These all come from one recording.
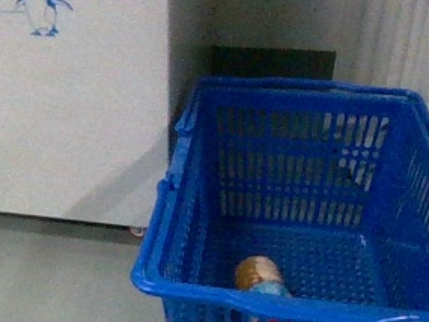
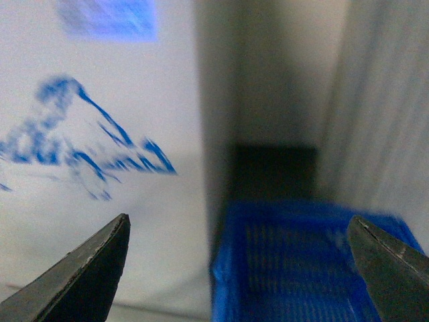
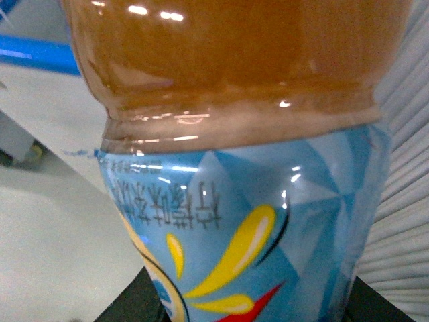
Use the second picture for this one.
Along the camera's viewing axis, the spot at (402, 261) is 74 mm out.
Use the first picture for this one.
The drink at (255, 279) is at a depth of 779 mm.
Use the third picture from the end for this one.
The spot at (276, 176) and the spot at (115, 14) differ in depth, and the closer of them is the spot at (115, 14).
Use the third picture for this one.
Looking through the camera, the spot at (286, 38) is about 63 mm away.
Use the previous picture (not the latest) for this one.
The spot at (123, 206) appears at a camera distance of 349 mm.
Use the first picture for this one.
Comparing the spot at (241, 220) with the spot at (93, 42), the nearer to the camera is the spot at (93, 42).
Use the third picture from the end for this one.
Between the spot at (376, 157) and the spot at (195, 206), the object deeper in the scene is the spot at (376, 157).
